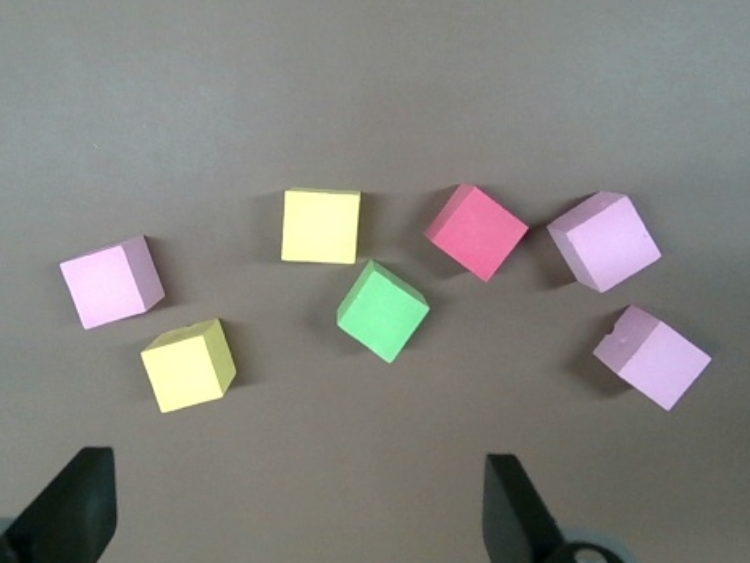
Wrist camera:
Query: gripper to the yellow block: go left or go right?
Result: left
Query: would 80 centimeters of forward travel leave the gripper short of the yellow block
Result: no
